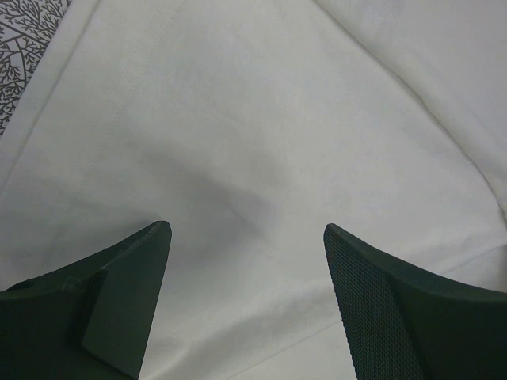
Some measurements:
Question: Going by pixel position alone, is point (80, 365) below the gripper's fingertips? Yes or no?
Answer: Yes.

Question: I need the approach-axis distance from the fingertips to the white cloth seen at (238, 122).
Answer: Approximately 2.0 inches.

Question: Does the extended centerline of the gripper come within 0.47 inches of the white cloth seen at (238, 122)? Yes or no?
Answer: No

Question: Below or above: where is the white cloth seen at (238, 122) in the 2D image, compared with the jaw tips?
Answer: Above.

